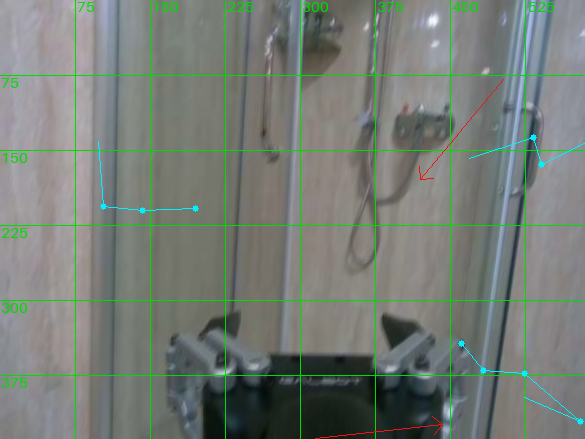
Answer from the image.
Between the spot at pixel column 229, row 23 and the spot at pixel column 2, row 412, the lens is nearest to the spot at pixel column 2, row 412.
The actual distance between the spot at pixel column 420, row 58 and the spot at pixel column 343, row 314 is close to 82.1 centimeters.
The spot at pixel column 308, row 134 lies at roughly 134.2 centimeters from the camera.
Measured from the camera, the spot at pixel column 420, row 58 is 114.0 centimeters away.
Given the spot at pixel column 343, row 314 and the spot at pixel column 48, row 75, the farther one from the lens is the spot at pixel column 343, row 314.
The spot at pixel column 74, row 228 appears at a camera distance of 64.8 centimeters.
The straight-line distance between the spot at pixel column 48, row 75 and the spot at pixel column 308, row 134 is 93.6 centimeters.
